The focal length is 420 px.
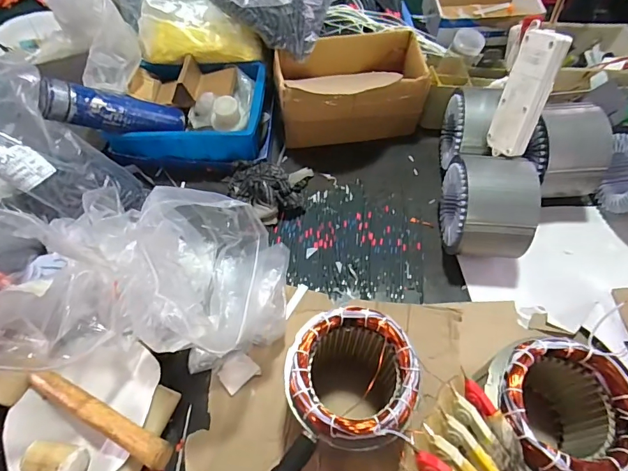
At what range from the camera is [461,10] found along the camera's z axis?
1.134 metres

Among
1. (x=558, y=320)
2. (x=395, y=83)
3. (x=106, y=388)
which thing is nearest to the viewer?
(x=106, y=388)

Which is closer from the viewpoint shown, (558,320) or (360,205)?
(558,320)

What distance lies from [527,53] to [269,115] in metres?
0.481

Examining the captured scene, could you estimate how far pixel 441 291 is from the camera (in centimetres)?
68.9

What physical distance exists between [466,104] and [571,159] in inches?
7.97

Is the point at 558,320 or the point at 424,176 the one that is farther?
the point at 424,176

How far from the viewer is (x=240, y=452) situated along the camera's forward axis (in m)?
0.554

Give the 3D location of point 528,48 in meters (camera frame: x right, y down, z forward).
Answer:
(0.305, -0.266, 0.591)

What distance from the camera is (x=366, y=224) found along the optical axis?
2.475 feet

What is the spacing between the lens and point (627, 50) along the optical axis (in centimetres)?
98.0

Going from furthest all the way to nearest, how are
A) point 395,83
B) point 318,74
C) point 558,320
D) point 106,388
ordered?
1. point 318,74
2. point 395,83
3. point 558,320
4. point 106,388

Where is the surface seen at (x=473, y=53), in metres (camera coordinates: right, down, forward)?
(0.305, -0.347, 0.795)

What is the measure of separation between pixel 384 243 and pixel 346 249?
0.067m

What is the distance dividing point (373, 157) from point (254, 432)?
0.551 meters

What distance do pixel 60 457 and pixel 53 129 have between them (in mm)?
494

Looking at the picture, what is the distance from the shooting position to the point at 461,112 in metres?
0.708

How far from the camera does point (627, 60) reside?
2.998 feet

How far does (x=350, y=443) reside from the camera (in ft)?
1.433

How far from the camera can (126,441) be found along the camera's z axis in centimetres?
48.7

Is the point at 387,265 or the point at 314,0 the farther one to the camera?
the point at 314,0

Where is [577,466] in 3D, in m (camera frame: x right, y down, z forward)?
(0.268, 0.235, 0.426)

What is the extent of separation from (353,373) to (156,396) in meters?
0.269
